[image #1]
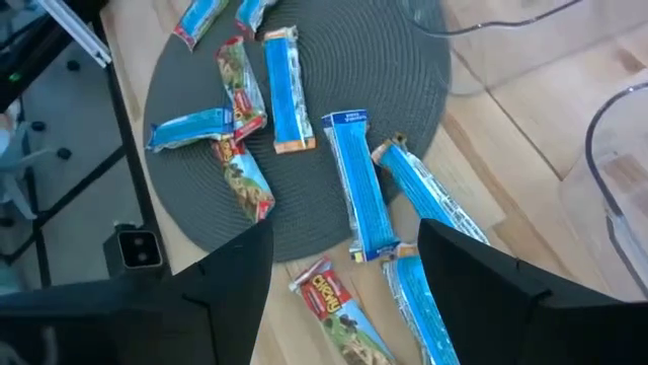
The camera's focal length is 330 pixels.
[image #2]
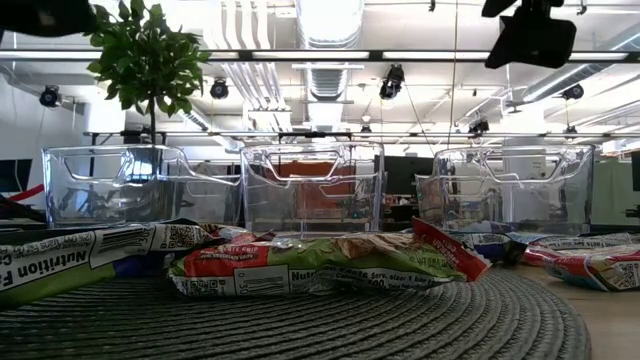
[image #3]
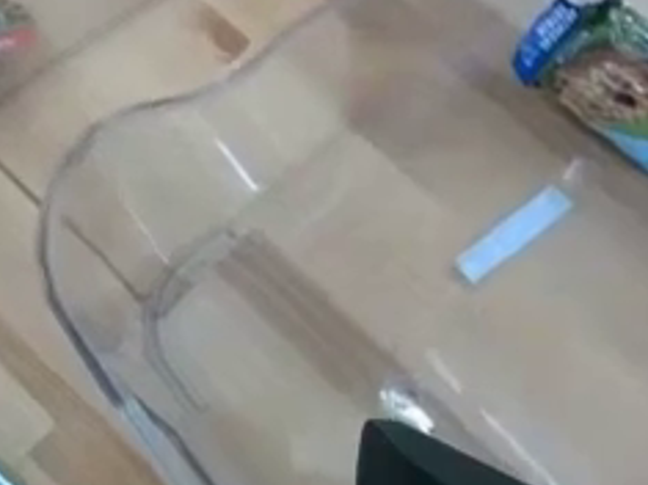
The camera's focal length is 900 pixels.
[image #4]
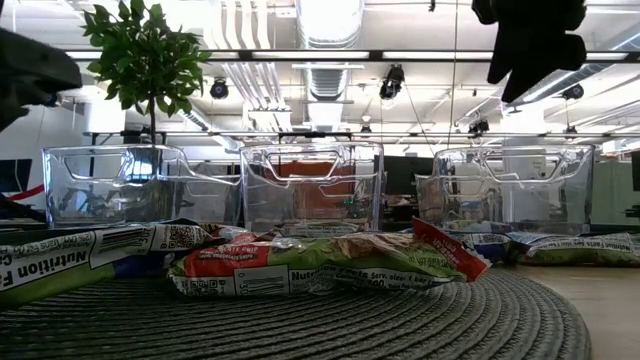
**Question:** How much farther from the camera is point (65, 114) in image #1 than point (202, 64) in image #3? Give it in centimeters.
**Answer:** 171.6 cm

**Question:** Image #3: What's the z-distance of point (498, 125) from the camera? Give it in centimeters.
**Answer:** Around 30.5 cm

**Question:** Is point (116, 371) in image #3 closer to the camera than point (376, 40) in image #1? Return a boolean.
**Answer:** True

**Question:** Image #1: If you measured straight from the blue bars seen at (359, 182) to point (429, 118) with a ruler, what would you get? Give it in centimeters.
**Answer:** Around 8.1 cm

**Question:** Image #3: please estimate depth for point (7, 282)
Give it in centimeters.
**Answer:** Around 27.7 cm

